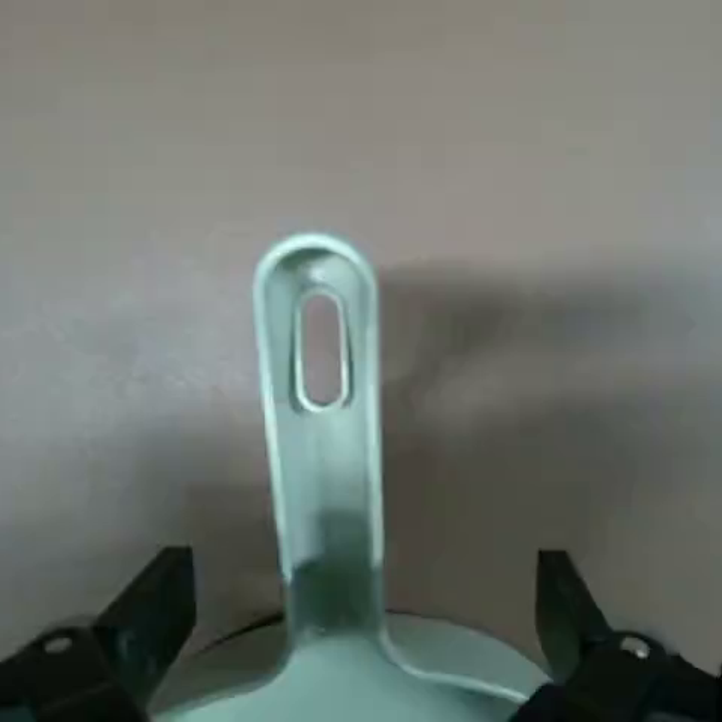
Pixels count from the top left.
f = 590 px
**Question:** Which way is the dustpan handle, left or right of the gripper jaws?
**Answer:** left

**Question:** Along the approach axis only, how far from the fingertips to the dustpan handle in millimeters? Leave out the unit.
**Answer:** 17

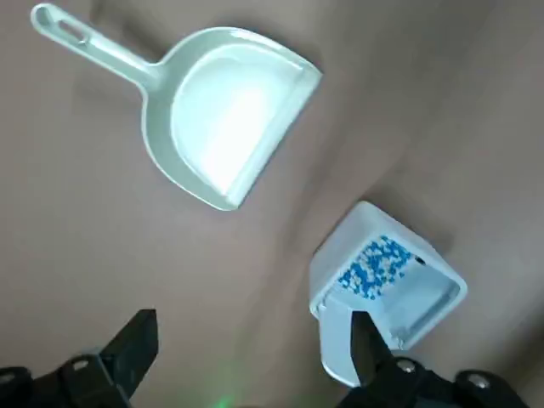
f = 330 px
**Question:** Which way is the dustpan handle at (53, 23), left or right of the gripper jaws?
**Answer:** left

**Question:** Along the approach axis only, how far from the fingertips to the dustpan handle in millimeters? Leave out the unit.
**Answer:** 228

